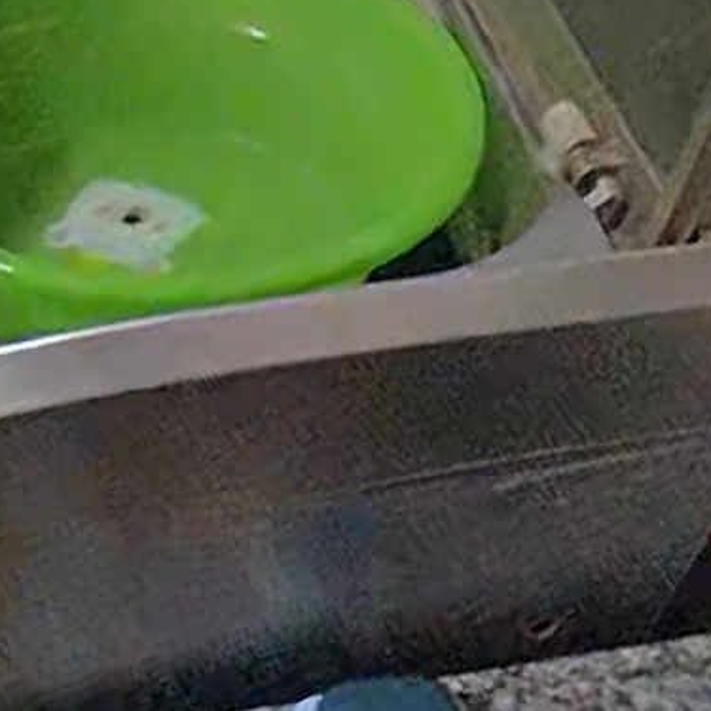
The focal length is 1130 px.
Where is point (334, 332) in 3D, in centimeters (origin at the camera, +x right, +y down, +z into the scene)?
(-0.9, -0.9, 51.0)

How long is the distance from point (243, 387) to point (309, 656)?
250 mm

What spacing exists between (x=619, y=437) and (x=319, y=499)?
16.8 centimetres

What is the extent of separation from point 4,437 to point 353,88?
547 millimetres

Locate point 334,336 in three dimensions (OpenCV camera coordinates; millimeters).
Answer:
(-9, -8, 511)

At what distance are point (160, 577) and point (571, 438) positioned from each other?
24.0 cm

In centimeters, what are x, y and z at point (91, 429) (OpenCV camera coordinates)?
(-12.1, 3.5, 51.6)

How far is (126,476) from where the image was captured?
0.551 meters

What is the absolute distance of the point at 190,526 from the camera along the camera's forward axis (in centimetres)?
59.8

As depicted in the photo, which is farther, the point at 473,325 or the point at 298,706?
the point at 298,706

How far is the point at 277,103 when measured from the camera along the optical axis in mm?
955

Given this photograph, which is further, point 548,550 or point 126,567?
point 548,550

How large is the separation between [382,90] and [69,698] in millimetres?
565

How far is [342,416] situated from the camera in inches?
21.97

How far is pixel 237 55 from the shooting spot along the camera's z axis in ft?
2.946

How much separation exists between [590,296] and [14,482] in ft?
0.945

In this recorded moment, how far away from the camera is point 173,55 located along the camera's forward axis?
2.836ft

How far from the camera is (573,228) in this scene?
21.56 inches

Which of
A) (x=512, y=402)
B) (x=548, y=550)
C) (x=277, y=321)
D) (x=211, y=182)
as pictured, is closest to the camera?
(x=277, y=321)

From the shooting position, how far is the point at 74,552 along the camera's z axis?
0.588 meters

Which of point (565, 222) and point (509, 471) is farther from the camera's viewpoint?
point (509, 471)

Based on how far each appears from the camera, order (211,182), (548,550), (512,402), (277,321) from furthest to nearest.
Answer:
(211,182), (548,550), (512,402), (277,321)

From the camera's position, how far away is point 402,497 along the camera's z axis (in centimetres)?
62.4
